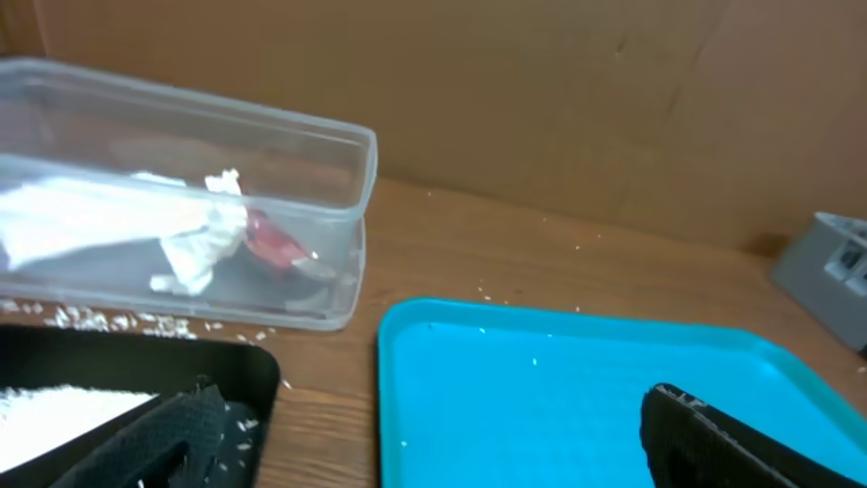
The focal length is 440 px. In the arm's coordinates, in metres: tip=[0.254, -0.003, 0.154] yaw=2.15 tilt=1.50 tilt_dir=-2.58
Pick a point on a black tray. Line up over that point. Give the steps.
Black tray: pixel (49, 357)
Spot straight below the gripper: below the picture
Offset right in the picture ≈ -0.181 m
Offset up in the picture ≈ 0.110 m
Picture right, in the arm's axes = (cos(yaw), sin(yaw)) = (cos(2.15), sin(2.15)) = (-0.547, 0.837)
Picture up, in the arm's axes = (-sin(yaw), cos(yaw)) = (-0.837, -0.547)
Move = offset right × picture right + offset up × picture up = -0.181 × (-0.547, 0.837) + 0.110 × (-0.837, -0.547) = (0.007, -0.212) m
New position = tip + move = (0.254, -0.003) + (0.007, -0.212) = (0.261, -0.215) m
Distance to move = √(0.007² + (-0.212)²) = 0.212 m
Lined up to begin with (within 0.02 m)? 0.212 ≥ 0.02, so no
